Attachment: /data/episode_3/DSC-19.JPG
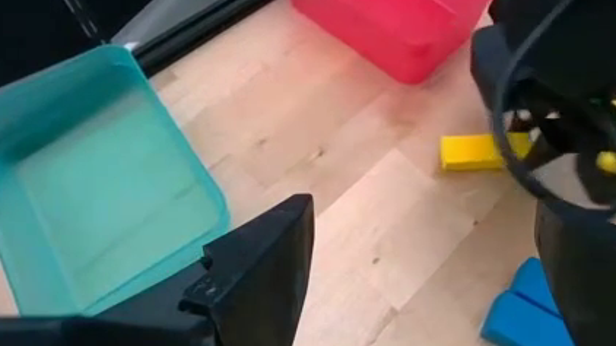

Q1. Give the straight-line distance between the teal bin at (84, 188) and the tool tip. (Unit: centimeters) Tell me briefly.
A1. 35.5 centimeters in a straight line.

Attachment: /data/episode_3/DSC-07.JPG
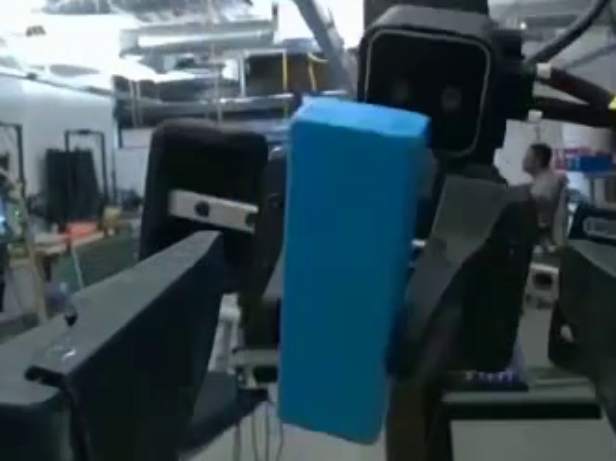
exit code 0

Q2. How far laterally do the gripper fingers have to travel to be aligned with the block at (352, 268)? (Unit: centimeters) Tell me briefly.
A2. That's 0.9 centimeters to the left.

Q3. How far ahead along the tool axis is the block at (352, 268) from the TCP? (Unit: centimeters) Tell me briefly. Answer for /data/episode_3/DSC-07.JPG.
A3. Around 0.8 centimeters to go.

